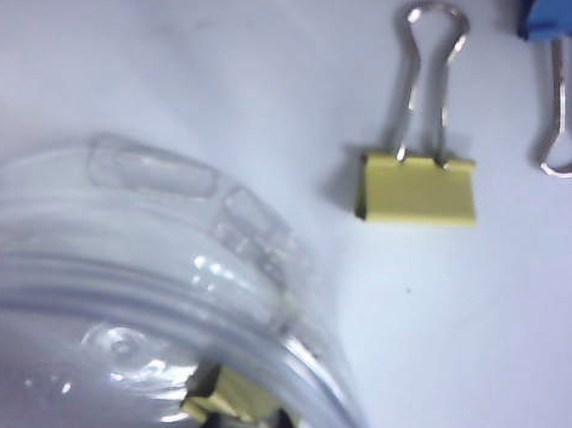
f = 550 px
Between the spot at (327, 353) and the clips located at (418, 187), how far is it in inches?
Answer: 2 in.
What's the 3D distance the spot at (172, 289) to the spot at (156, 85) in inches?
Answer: 2 in.
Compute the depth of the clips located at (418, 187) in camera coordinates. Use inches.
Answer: 5 in.
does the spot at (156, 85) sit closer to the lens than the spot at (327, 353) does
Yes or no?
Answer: Yes.
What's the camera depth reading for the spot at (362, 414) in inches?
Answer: 6 in.
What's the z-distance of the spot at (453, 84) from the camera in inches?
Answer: 5 in.
